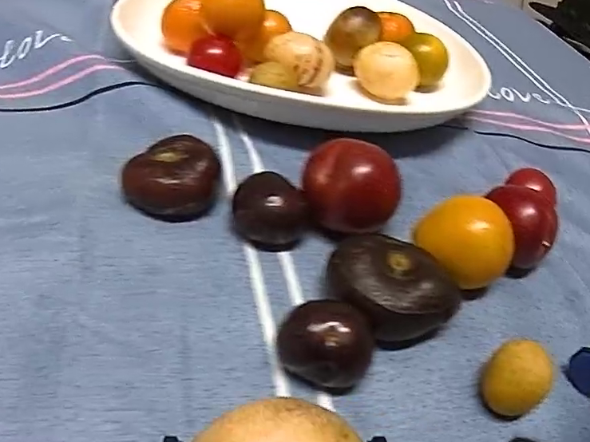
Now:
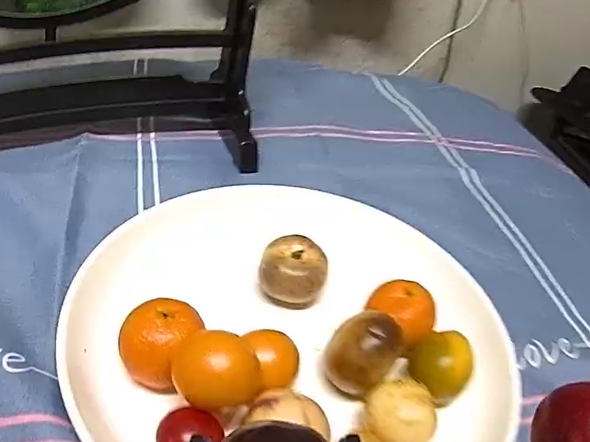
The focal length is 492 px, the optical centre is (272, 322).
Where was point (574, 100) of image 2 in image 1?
[570, 10]
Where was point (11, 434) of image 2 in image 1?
[62, 74]
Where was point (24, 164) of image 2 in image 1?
out of view
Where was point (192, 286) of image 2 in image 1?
hidden
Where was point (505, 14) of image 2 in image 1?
out of view
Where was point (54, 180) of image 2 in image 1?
out of view
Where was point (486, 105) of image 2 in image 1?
out of view
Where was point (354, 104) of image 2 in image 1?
out of view
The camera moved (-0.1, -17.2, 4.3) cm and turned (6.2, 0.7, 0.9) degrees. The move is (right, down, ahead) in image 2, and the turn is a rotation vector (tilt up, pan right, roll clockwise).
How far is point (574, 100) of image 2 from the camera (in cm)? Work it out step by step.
Match in image 1: (570, 10)
Lens distortion: too large to triangulate
Depth by eye ≈ 100.2 cm
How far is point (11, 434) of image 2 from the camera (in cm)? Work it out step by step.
Match in image 1: (62, 74)
Lens distortion: too large to triangulate
Depth by eye ≈ 21.4 cm
